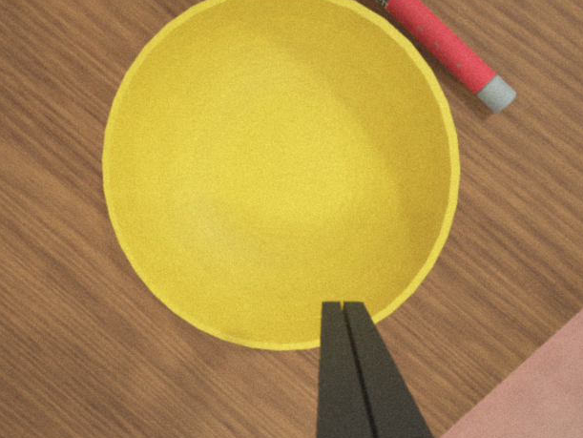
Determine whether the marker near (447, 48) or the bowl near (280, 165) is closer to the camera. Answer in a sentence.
Checking the marker near (447, 48) against the bowl near (280, 165), the one with less depth is the marker.
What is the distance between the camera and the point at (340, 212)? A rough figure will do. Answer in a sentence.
Along the camera's viewing axis, the point at (340, 212) is 20cm out.
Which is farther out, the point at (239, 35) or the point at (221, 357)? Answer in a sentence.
Between the point at (239, 35) and the point at (221, 357), the greater distance from the camera belongs to the point at (221, 357).
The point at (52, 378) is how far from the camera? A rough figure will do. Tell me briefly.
The depth of the point at (52, 378) is 25cm.
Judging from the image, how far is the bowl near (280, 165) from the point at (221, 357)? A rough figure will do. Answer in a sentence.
The real-world distance between the bowl near (280, 165) and the point at (221, 357) is approximately 11cm.
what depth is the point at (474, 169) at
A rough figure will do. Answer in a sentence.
Seen from the camera, the point at (474, 169) lies at a depth of 19cm.
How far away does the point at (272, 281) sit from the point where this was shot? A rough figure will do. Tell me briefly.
The camera is separated from the point at (272, 281) by 20cm.
